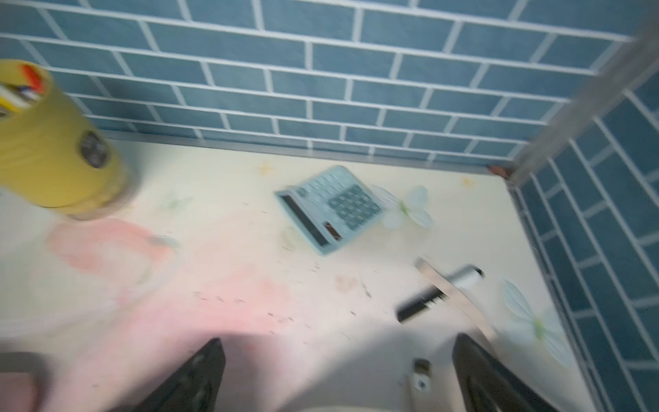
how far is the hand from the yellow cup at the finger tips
The gap is 37.8 cm.

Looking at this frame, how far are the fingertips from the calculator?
The gap is 28.0 cm.

